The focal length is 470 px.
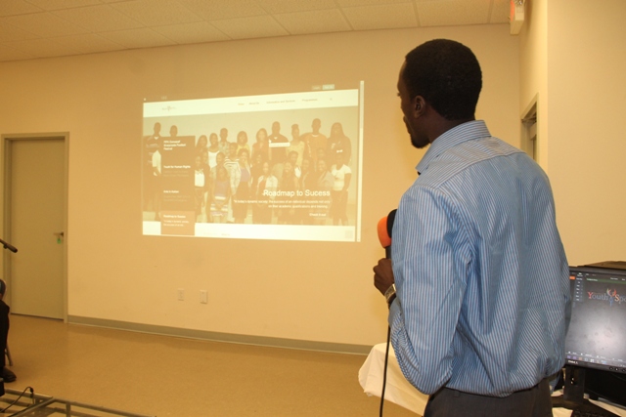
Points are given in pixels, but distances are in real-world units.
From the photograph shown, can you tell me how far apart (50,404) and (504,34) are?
4.15m

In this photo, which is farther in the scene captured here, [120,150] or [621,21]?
[120,150]

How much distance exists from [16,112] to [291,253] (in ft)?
12.1

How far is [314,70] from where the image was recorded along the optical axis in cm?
428

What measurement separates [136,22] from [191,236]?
79.6 inches

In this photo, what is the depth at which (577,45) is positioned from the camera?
2.24m

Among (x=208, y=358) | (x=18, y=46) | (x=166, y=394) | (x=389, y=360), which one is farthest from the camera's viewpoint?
(x=18, y=46)

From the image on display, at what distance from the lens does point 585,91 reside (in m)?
2.22

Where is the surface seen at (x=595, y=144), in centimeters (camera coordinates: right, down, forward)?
(134, -31, 221)

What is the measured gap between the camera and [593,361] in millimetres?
1435

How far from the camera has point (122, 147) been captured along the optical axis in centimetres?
489

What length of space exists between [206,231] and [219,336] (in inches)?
40.6

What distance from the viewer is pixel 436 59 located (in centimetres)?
93

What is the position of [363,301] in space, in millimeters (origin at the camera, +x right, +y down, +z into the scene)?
(451, 833, 4168)

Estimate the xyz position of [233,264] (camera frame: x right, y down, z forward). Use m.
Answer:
(-0.77, 0.54, 4.50)

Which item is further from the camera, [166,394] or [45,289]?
[45,289]

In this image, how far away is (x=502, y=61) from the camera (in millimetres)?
3879

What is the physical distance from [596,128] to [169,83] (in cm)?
385

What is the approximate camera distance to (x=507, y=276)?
2.81 ft

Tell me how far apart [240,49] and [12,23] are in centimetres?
203

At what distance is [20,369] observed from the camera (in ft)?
12.3

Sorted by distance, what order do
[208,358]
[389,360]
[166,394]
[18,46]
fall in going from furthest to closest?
[18,46] > [208,358] > [166,394] > [389,360]

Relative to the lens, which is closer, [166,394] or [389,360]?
[389,360]
